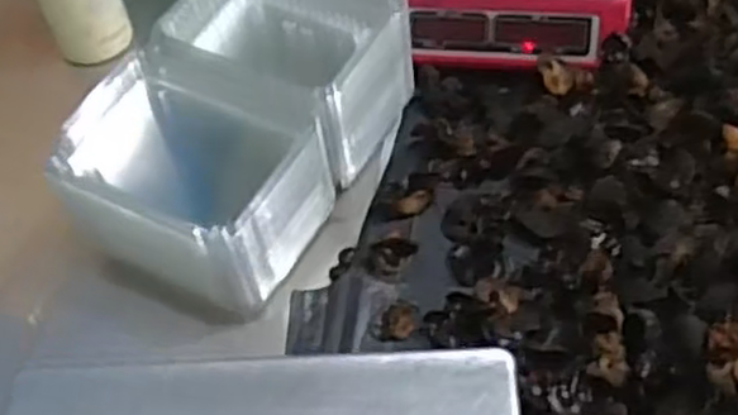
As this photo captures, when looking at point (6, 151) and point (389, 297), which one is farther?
point (6, 151)

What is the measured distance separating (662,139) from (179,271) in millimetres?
373

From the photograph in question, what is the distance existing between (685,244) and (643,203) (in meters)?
0.050

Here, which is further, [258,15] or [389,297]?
[258,15]

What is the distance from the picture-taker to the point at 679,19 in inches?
32.20

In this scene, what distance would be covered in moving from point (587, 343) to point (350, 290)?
0.608ft

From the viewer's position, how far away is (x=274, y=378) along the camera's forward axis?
530mm

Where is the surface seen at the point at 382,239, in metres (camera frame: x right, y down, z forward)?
(0.011, 0.025, 0.714)

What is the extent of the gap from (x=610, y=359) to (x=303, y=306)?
233 mm

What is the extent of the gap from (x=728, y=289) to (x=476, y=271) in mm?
181

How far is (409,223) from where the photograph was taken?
0.736m

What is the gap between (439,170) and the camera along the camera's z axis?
76.3 centimetres

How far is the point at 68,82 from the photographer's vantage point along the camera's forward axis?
915mm

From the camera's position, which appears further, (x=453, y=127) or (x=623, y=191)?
(x=453, y=127)

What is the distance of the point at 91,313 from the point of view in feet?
2.332

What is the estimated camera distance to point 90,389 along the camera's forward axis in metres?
0.526

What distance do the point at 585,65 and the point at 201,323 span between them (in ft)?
1.264

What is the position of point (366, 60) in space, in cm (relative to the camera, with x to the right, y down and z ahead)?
(-0.2, -11.4, 71.0)

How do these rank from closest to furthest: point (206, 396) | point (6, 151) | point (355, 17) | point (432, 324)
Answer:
point (206, 396) → point (432, 324) → point (355, 17) → point (6, 151)

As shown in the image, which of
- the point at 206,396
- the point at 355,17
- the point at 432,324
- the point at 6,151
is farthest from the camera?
the point at 6,151

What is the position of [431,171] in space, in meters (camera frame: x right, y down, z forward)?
(0.052, -0.030, 0.763)

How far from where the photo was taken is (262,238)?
649 mm

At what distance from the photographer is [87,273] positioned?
0.740 metres
